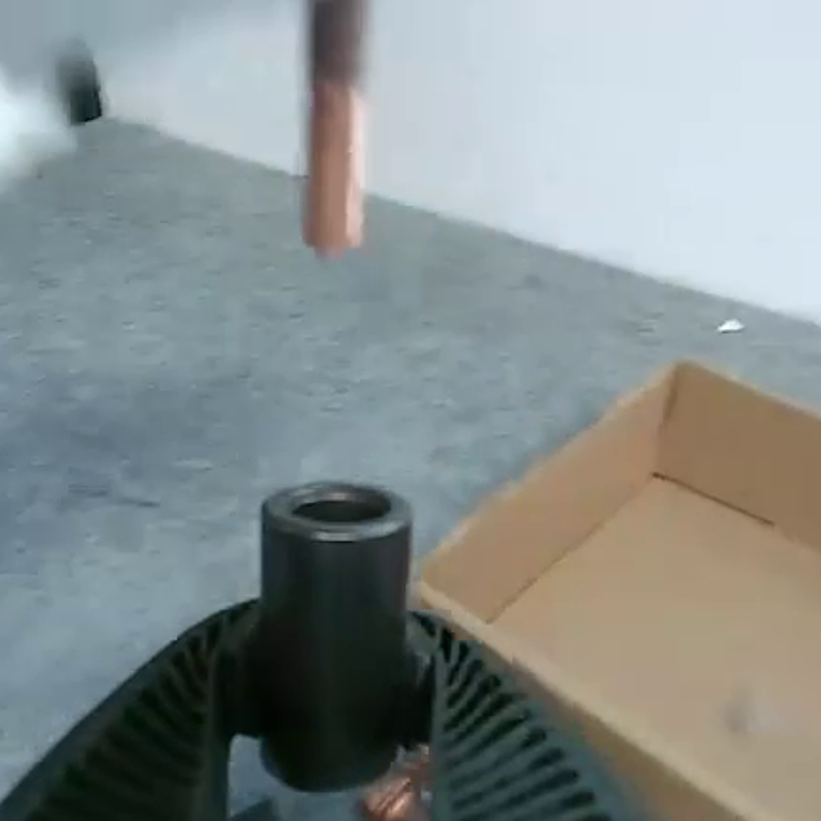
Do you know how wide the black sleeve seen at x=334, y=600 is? 2.1 centimetres
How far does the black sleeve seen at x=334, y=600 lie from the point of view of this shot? 10.9 centimetres
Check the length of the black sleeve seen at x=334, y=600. 4.2 centimetres
